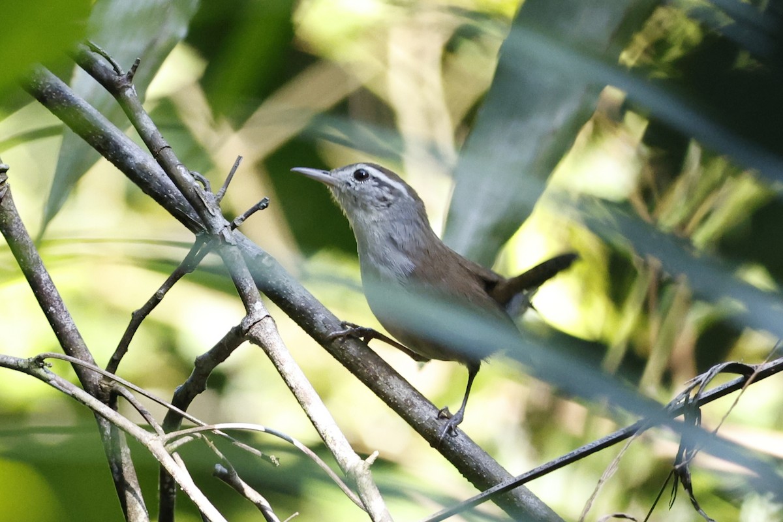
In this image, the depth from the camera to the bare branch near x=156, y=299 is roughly 34.4 cm.
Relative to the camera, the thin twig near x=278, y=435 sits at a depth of 32.4 cm.
